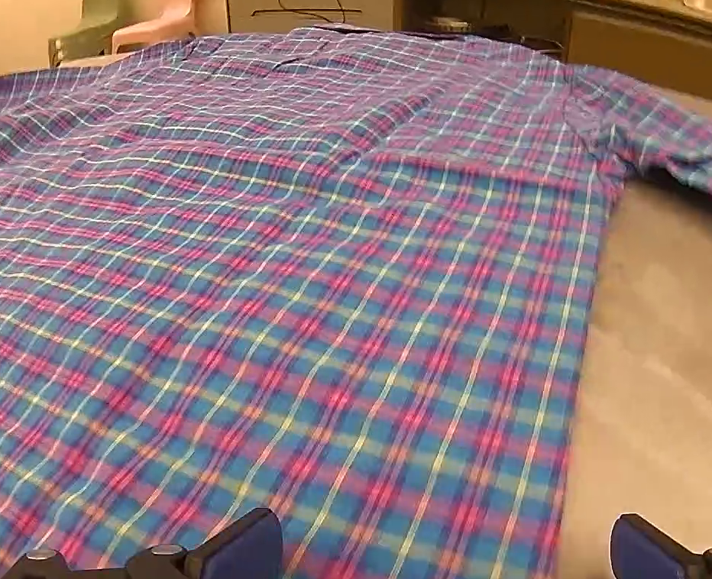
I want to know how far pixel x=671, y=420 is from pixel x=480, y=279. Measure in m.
0.092 m
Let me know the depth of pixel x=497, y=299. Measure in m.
0.207 m
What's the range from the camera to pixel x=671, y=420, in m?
0.154 m
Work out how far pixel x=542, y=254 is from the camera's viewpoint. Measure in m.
0.227 m
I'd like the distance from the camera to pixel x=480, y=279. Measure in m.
0.218 m
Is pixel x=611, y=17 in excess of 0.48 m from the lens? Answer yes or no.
yes
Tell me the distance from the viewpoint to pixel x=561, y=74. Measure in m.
0.427 m
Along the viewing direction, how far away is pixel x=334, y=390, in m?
0.177 m
